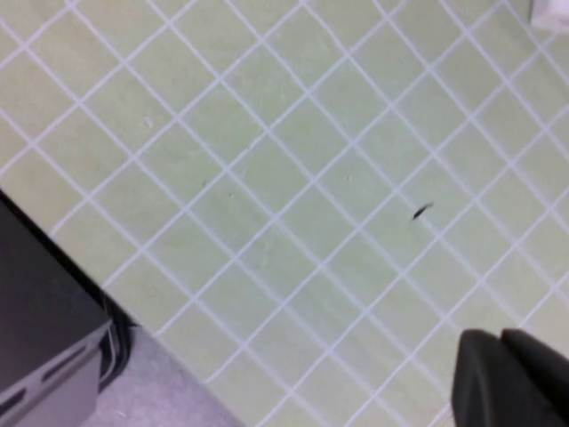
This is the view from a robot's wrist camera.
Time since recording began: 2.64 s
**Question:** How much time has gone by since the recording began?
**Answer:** 2.64 seconds have gone by since the recording began.

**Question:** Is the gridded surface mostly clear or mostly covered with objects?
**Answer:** Mostly clear

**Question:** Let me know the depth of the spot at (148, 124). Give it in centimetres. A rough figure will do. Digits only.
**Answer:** 36

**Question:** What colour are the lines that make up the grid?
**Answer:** White

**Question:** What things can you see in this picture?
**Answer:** There is a pale green surface with a grid, a dark boxy object with a black cable beside it, a small dark mark, part of a white object and a black shape in the corner.

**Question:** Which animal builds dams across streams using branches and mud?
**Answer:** Beavers build dams across streams using branches and mud.

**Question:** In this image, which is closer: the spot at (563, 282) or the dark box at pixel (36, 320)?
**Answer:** spot at (563, 282)

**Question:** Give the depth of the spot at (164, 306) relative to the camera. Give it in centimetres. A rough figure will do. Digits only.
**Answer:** 37

